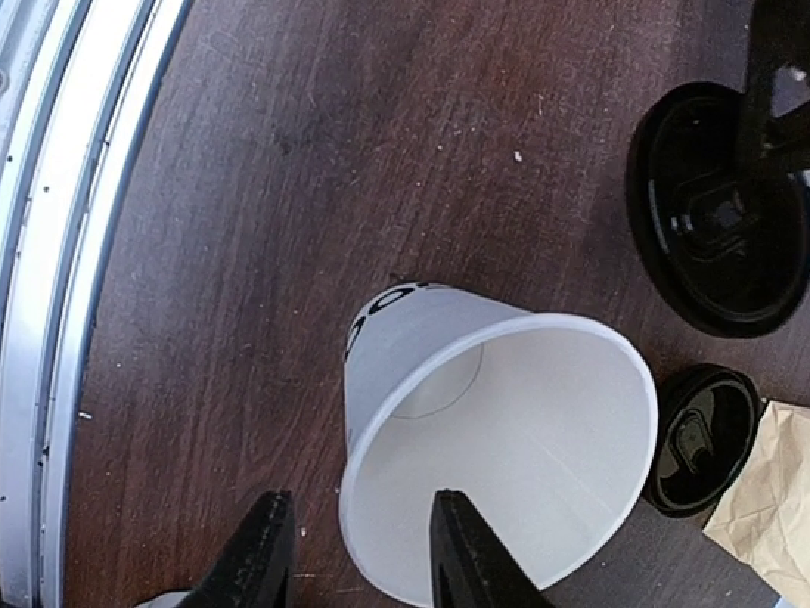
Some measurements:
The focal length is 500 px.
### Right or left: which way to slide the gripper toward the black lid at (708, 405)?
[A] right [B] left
[A]

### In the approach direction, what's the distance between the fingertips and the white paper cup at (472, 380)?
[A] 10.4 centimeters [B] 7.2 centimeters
[A]

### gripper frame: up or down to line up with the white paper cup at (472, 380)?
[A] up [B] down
[B]

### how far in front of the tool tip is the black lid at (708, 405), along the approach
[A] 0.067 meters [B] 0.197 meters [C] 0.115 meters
[C]

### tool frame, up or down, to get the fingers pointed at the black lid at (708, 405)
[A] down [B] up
[A]

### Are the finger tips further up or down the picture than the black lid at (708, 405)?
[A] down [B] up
[A]

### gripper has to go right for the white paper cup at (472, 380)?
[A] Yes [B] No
[A]

